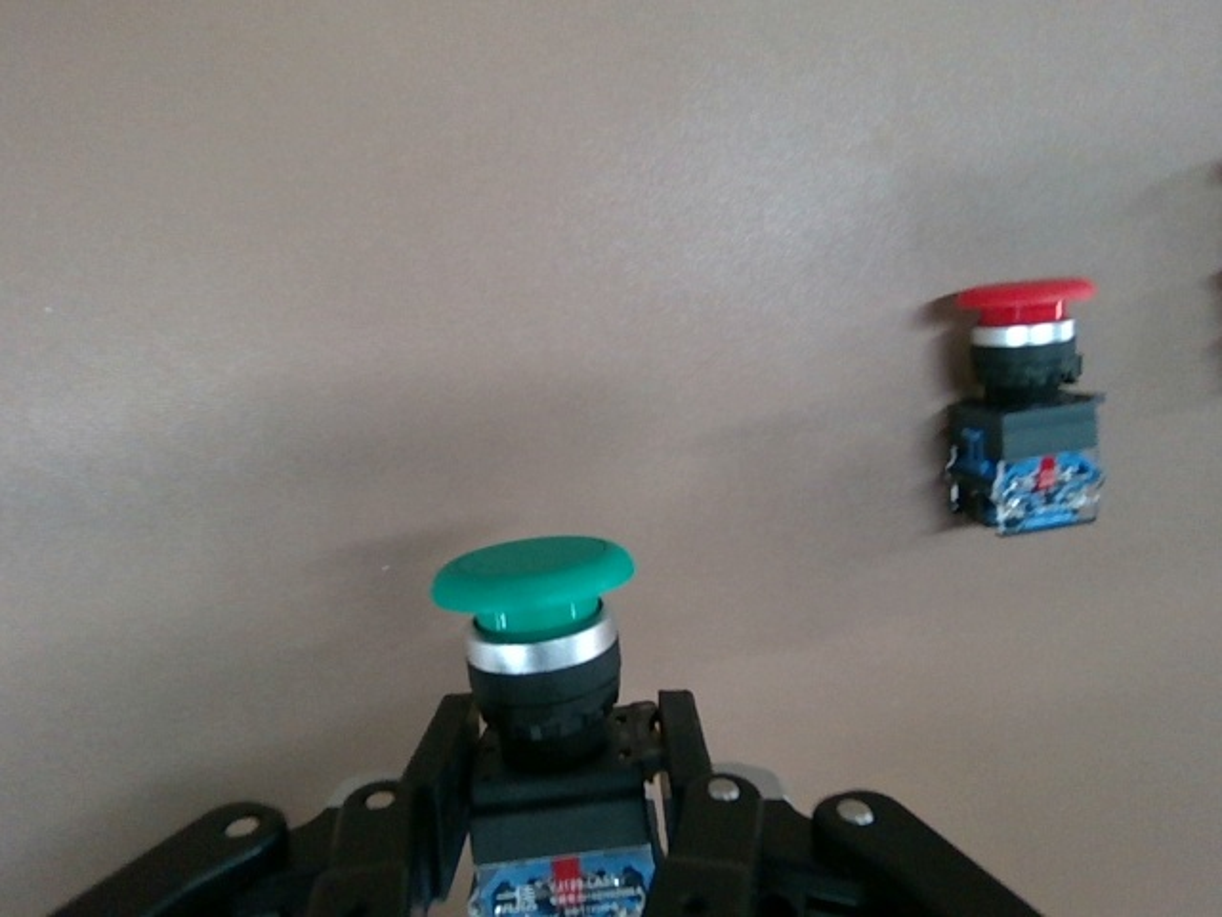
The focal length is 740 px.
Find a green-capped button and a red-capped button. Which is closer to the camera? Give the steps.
Green-capped button: pixel (527, 591), depth: about 12.8 cm
Red-capped button: pixel (1028, 300), depth: about 21.4 cm
Comparison: 12.8 < 21.4
Answer: green-capped button
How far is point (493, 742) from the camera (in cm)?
14.2
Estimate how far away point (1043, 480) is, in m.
0.23
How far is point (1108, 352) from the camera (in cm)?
25.3
